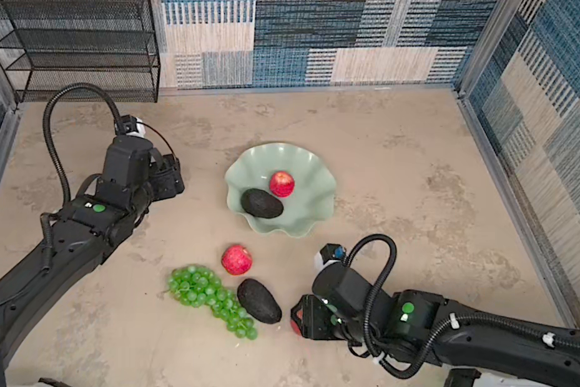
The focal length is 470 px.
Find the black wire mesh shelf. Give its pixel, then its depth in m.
(58, 30), 1.121 m
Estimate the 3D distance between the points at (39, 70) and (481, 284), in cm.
109.3
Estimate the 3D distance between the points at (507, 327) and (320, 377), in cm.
37.4
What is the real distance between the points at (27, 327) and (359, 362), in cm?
58.4
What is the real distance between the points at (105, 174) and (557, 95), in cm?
88.5
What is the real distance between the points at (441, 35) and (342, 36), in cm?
24.1
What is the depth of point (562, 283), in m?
0.938
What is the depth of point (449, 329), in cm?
55.4
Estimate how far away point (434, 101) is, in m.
1.219
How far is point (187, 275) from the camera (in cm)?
88.3
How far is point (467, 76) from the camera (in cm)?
122.5
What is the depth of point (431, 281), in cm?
91.1
